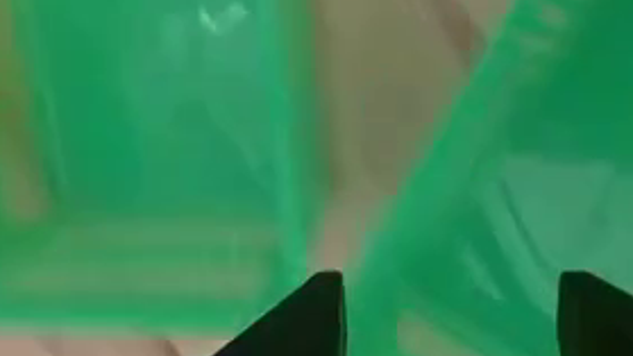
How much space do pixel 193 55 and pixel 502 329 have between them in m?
0.12

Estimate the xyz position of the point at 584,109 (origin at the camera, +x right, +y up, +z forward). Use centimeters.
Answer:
(7.0, 1.8, 18.8)

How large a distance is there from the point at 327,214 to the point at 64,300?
2.95 inches

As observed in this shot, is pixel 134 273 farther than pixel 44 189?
No

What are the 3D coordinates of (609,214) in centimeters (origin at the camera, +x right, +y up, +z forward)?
(7.9, -1.0, 19.3)

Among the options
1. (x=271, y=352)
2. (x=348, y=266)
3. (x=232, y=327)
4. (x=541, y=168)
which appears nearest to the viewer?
(x=271, y=352)

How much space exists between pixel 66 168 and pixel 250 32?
0.08m

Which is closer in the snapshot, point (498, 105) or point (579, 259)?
point (498, 105)

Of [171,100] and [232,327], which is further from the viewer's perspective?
[171,100]

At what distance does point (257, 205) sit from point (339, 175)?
0.03 metres

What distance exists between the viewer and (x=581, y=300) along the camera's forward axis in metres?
0.09

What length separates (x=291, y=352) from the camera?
7.8cm

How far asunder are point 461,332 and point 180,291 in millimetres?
81

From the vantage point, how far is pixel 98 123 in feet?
0.78

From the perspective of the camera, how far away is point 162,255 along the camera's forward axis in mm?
213

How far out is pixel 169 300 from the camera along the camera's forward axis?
18.8 centimetres

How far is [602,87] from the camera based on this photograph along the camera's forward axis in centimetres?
18.5

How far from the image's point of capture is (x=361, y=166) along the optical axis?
0.702ft

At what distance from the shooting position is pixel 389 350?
197 millimetres

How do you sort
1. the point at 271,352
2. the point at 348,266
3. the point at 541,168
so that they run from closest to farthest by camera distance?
the point at 271,352 → the point at 541,168 → the point at 348,266

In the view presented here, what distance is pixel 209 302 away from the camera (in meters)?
0.18

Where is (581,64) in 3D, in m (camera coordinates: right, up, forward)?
(0.069, 0.029, 0.185)

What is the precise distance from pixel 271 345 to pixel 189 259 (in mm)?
131
